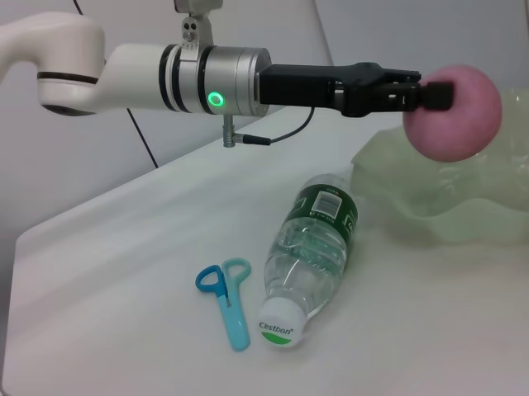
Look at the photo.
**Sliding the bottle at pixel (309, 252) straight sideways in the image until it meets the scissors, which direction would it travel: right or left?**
left

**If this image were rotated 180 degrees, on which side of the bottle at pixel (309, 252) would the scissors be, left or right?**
right

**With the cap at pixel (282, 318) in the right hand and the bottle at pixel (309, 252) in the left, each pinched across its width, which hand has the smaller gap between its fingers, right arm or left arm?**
right arm

